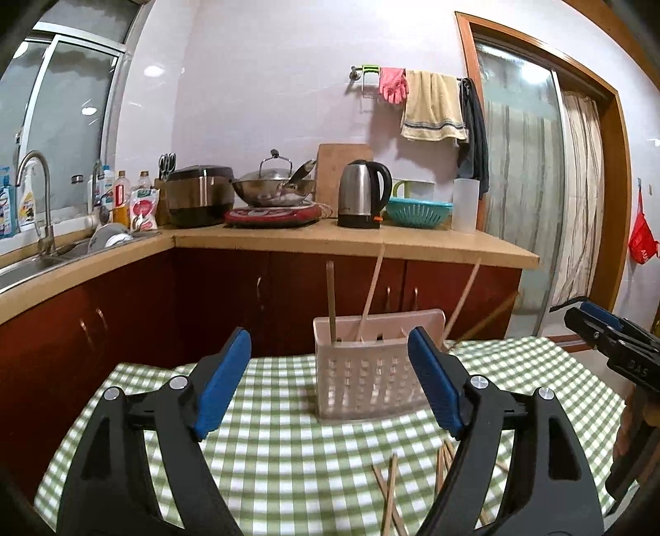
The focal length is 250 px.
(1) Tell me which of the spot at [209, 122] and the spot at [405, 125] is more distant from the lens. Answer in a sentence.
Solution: The spot at [209, 122] is more distant.
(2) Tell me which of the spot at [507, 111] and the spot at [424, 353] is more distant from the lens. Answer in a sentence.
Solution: The spot at [507, 111] is more distant.
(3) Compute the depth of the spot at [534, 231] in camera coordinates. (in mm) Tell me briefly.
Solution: 1255 millimetres or so.
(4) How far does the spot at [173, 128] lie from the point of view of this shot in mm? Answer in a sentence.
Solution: I'd say 1198 millimetres.
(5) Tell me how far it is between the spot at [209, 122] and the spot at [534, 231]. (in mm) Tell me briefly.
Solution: Around 2112 millimetres, point to point.
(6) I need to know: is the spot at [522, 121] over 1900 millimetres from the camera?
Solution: No
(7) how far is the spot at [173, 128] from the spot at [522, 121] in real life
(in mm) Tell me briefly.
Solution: 2235 millimetres or so.
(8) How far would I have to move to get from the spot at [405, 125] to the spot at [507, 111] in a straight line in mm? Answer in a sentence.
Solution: I get 875 millimetres.
